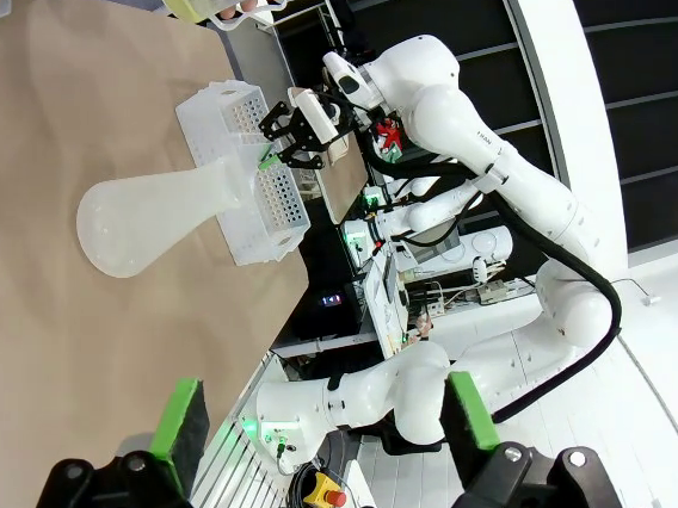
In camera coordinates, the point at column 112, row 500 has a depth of 0.08 m.
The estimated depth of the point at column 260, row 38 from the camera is 3.89 m.
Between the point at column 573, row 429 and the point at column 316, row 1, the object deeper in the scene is the point at column 316, row 1.
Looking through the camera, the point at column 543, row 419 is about 2.73 m away.
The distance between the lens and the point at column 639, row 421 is 2.30 m.
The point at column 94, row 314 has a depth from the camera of 0.37 m.
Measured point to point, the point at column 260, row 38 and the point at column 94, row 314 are 4.18 m apart.
